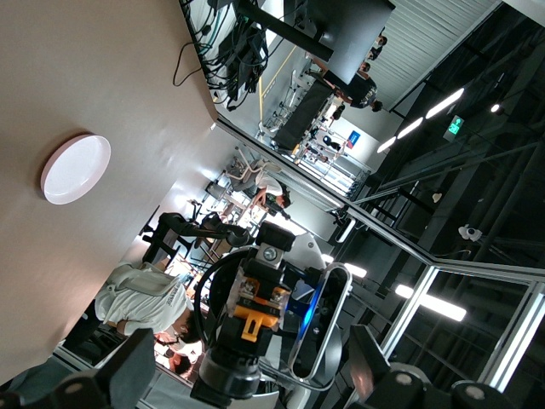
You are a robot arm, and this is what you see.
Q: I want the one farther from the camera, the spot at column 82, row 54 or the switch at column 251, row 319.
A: spot at column 82, row 54
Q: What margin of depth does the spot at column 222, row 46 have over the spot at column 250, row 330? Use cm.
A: 73.2
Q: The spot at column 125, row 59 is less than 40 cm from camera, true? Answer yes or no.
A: no
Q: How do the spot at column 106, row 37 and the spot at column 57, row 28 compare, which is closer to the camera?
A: spot at column 57, row 28
